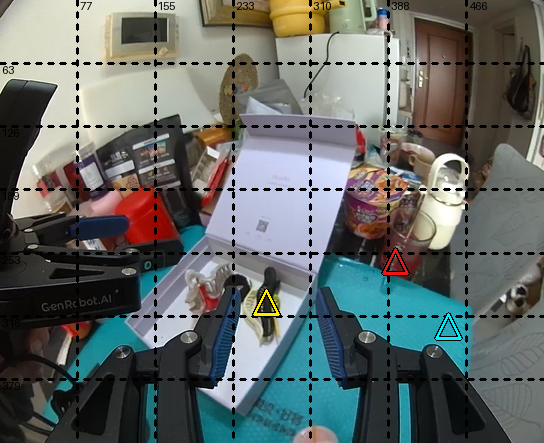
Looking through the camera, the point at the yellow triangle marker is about 12.8 in away.
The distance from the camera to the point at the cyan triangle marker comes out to 10.1 in.
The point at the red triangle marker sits 12.2 in from the camera.
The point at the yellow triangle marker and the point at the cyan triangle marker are 11.6 in apart.
